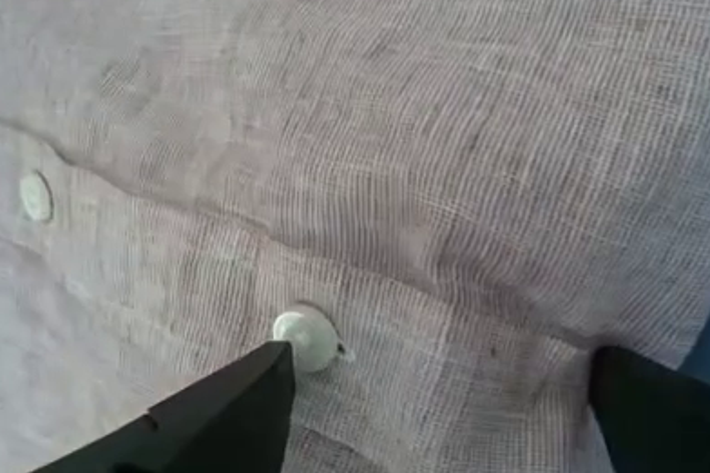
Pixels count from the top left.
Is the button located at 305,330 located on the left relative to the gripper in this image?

yes

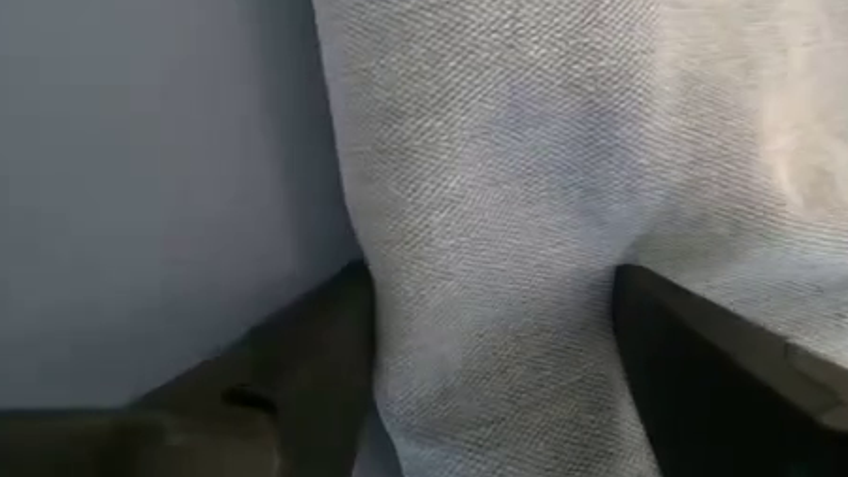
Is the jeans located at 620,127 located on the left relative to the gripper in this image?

no

